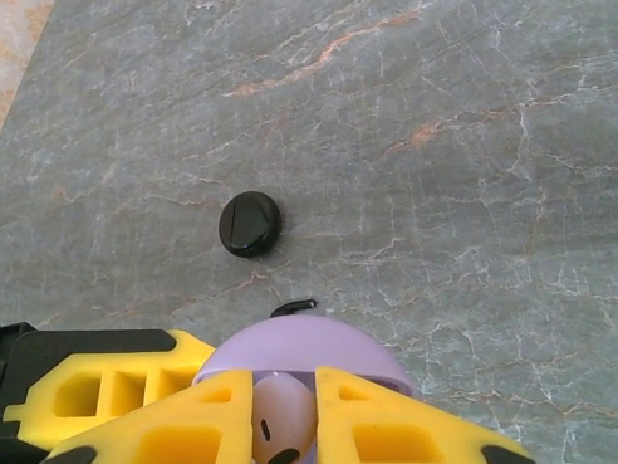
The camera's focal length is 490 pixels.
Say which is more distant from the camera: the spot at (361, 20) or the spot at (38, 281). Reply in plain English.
The spot at (38, 281) is more distant.
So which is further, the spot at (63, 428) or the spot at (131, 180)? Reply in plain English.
My answer is the spot at (131, 180).
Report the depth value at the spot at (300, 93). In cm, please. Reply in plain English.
Close to 38.5 cm.
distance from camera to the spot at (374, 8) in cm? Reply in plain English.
About 37.4 cm.
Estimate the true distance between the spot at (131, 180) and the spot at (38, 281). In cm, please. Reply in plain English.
My estimate is 14.3 cm.
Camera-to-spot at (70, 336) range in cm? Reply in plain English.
Its depth is about 12.0 cm.
